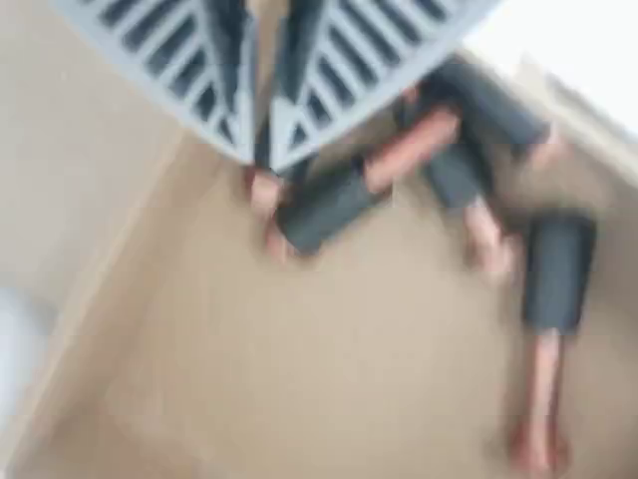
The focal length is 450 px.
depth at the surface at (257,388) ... 23 centimetres
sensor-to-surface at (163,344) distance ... 24 centimetres
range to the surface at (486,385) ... 22 centimetres
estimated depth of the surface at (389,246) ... 23 centimetres
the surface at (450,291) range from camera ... 22 centimetres
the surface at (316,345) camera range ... 23 centimetres
